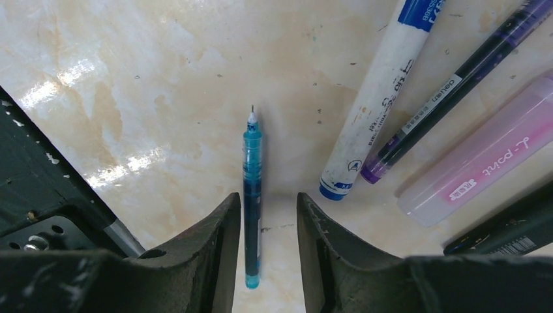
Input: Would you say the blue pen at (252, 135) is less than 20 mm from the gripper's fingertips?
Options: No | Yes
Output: No
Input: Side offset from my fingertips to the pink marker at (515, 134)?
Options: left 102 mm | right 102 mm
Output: right 102 mm
